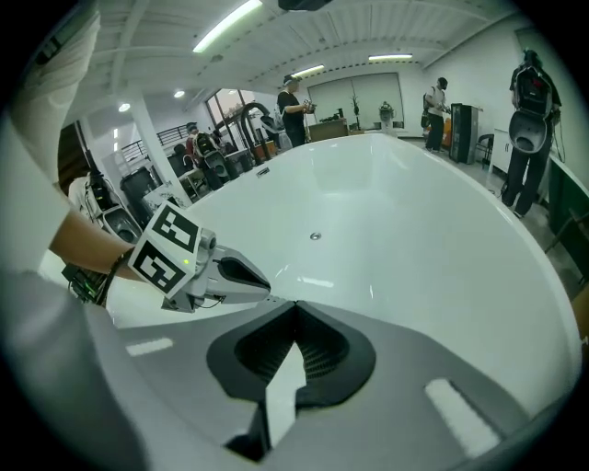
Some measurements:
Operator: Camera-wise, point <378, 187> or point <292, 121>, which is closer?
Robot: point <378, 187>
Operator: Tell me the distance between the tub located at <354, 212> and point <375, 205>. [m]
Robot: approx. 0.16 metres
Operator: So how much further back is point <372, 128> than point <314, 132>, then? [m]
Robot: approx. 2.56 metres
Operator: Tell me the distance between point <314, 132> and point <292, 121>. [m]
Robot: approx. 0.46 metres
